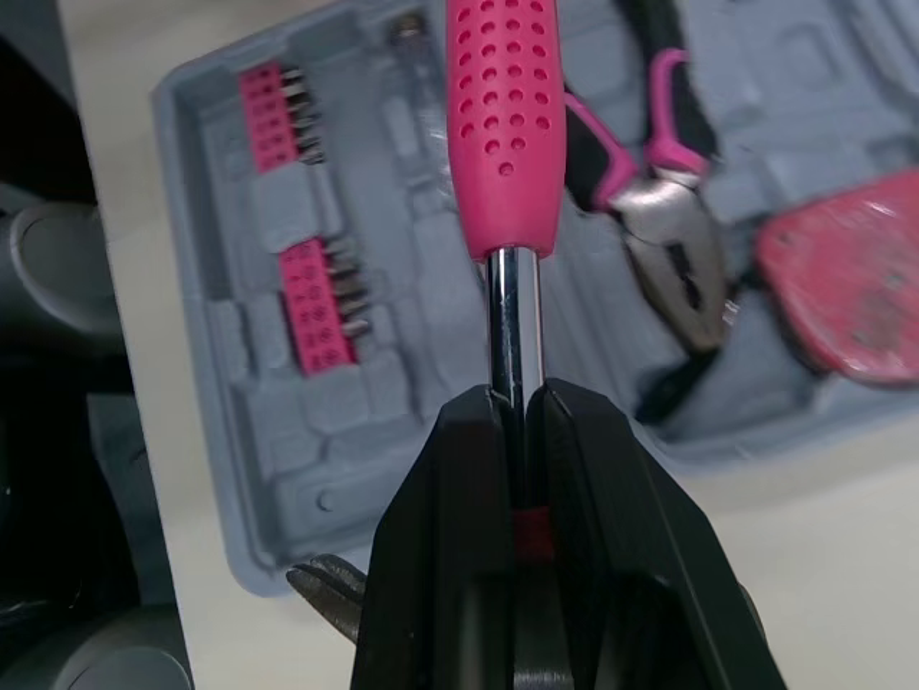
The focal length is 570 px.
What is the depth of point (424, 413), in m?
0.180
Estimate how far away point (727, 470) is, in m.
0.157
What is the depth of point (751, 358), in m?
0.165
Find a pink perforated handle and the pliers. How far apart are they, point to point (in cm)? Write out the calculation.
Pink perforated handle: pixel (506, 107), depth ≈ 9.9 cm
Pliers: pixel (671, 236), depth ≈ 17.3 cm
Difference across the image ≈ 5.7 cm
Depth difference = 17.3 - 9.9 = 7.4 cm
Total distance = sqrt(difference across the image^2 + depth difference^2) = sqrt(5.7^2 + 7.4^2) = 9.3 cm
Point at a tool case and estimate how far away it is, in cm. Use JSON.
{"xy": [806, 82], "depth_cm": 17.9}
